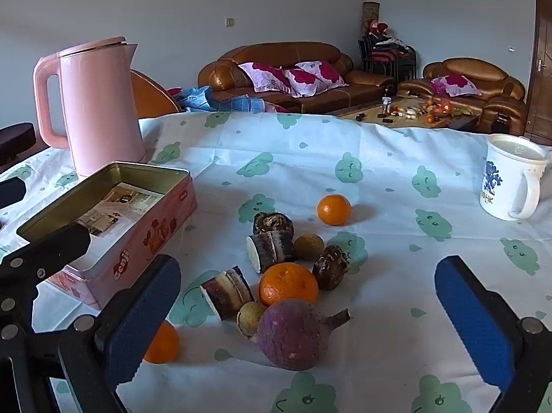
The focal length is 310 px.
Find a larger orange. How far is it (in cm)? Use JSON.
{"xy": [284, 279], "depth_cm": 22.9}
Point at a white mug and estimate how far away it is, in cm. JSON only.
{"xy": [517, 164], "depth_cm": 32.0}
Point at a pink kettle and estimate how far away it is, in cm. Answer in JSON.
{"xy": [102, 129], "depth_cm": 41.2}
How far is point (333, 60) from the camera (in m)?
3.635
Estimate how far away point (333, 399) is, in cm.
16.3
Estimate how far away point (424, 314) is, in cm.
22.8
